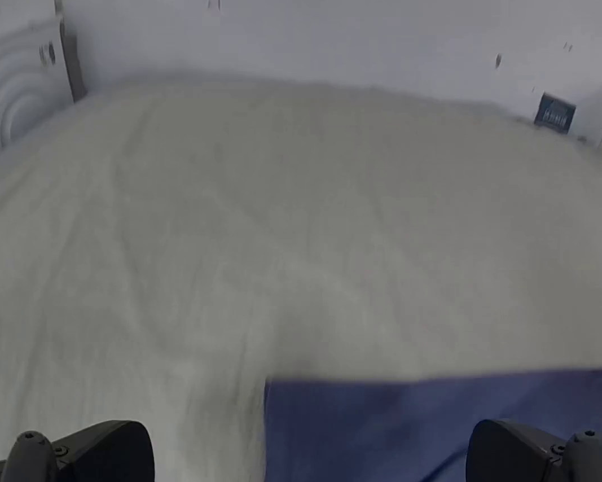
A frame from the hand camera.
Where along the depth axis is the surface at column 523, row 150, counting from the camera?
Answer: That's 65.0 centimetres.
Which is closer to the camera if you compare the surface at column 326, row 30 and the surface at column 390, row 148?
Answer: That's the surface at column 390, row 148.
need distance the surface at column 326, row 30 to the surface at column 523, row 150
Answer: Straight line: 71.1 centimetres.
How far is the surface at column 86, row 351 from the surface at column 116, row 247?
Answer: Roughly 13.9 centimetres.
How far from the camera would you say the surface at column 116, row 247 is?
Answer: It's roughly 34.3 centimetres from the lens.
